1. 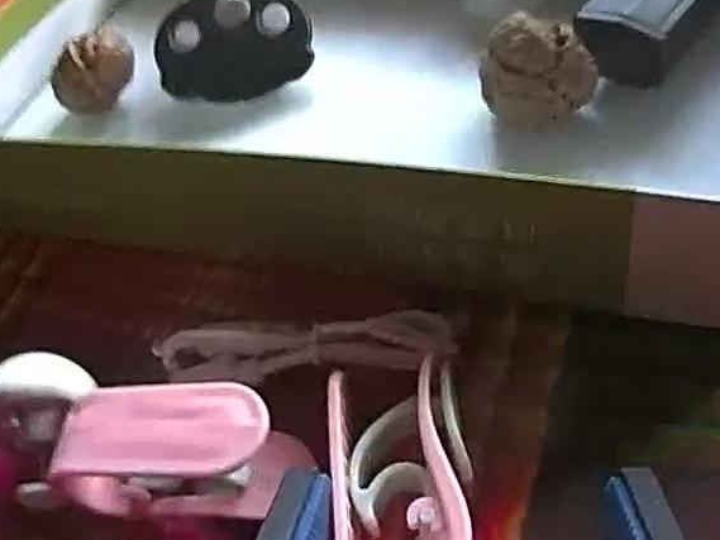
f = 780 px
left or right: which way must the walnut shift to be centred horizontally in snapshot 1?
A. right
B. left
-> B
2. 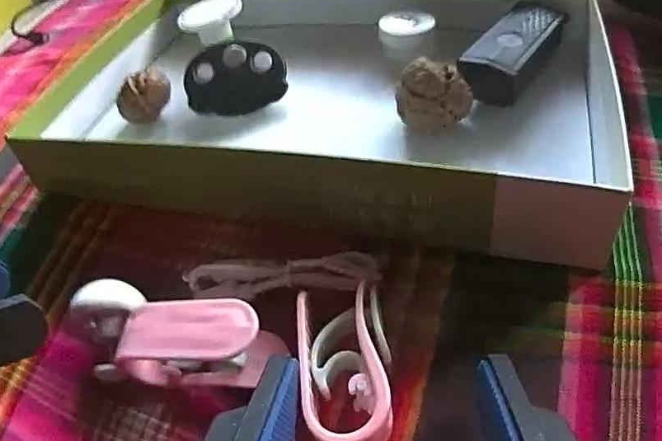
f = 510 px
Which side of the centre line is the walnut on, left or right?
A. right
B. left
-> A
